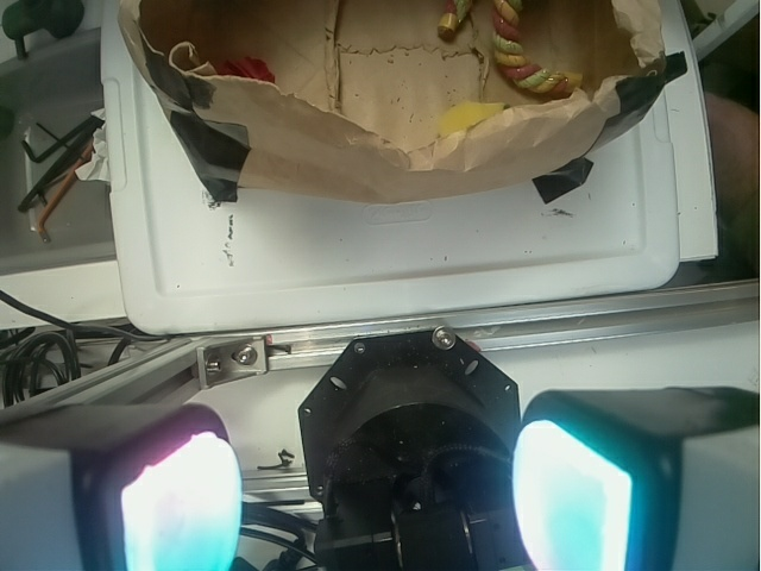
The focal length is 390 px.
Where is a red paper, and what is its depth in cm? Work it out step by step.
Pixel: (243, 67)
Edge pixels: (219, 63), (269, 70)
Size in pixels = √((269 - 219)² + (70 - 63)²) = 50 px
True size ≈ 3.7 cm
Distance from the camera = focal length · true size / size in pixels = 390 · 3.7 / 50 = 28.9 cm
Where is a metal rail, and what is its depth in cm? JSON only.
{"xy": [319, 350], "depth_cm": 27.8}
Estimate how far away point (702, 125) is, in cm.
27.1
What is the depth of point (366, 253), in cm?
27.9
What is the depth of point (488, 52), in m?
0.275
